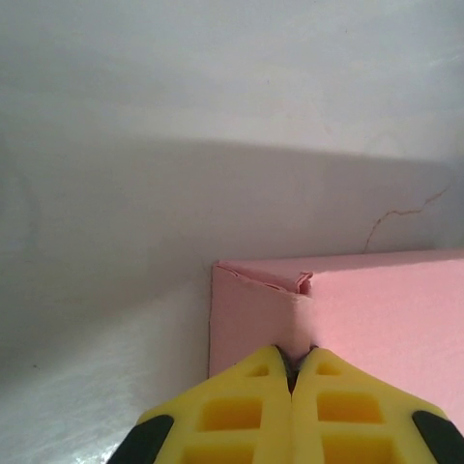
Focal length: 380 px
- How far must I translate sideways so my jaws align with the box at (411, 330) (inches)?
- Right 1.5 in.
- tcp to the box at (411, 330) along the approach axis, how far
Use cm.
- Approximately 2.7 cm.
